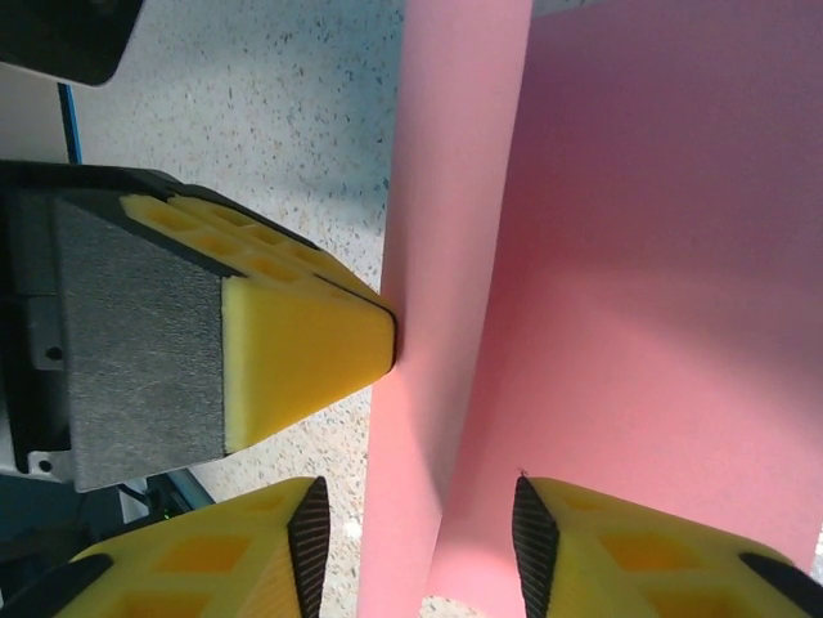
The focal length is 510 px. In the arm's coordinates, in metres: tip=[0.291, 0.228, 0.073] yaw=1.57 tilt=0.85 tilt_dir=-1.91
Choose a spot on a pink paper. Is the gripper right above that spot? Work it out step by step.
Pink paper: at (464, 48)
Where the gripper would land: (598, 404)
Offset right in the image ~ -0.017 m
Offset up in the image ~ 0.087 m
Image right, in the arm's axes = (cos(yaw), sin(yaw)) = (cos(1.57), sin(1.57)) = (0.001, 1.000)
Image up, in the arm's axes = (-sin(yaw), cos(yaw)) = (-1.000, 0.001)
Move = offset right * image right + offset up * image up = -0.017 * (0.001, 1.000) + 0.087 * (-1.000, 0.001) = (-0.087, -0.017) m
Goal = tip + move = (0.291, 0.228) + (-0.087, -0.017) = (0.204, 0.211) m
Length of the move = sqrt((-0.087)**2 + (-0.017)**2) = 0.089 m
Lined up (within 0.02 m)? 0.089 >= 0.02, so no
